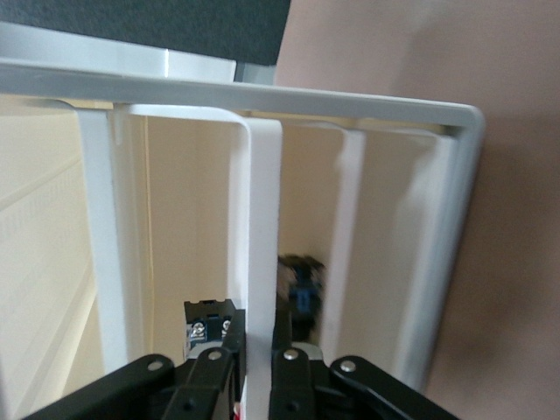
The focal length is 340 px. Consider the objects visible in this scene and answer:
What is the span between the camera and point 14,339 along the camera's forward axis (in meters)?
0.220

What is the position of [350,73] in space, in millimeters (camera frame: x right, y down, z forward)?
(77, -158, 382)

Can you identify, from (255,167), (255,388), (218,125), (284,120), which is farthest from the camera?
(218,125)

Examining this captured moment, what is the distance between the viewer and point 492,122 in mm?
218

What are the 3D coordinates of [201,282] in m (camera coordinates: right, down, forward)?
(-0.096, 0.081, 0.401)

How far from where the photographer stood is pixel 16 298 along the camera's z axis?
0.740 ft

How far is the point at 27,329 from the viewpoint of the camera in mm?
240

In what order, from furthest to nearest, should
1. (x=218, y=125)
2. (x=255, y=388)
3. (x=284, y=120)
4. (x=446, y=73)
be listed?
(x=218, y=125) > (x=446, y=73) > (x=284, y=120) > (x=255, y=388)

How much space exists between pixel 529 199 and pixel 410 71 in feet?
0.500

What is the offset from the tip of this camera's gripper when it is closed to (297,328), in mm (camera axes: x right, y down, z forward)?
(21, 22, 84)

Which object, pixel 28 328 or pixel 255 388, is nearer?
pixel 255 388

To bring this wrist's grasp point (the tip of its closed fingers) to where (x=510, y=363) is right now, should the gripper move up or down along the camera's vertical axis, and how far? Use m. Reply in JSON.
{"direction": "down", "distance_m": 0.029}

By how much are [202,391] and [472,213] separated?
8.32 inches

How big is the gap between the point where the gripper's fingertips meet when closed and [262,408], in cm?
2.9

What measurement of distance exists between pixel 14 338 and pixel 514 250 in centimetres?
32.1

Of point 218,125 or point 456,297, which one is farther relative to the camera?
point 218,125

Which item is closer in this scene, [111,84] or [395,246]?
[111,84]

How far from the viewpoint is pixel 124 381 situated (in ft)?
0.336

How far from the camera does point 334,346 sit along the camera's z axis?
236mm

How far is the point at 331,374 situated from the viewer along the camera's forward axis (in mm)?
112

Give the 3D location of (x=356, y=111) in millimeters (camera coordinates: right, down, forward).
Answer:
(39, -54, 180)

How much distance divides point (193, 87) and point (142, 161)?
0.190 meters

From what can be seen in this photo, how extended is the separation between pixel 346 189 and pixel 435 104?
71 mm

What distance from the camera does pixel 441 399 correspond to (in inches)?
9.94

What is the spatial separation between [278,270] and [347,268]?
0.059m

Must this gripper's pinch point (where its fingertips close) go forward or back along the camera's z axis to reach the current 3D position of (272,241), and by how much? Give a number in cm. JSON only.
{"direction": "back", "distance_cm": 3.3}

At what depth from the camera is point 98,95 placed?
0.140 metres
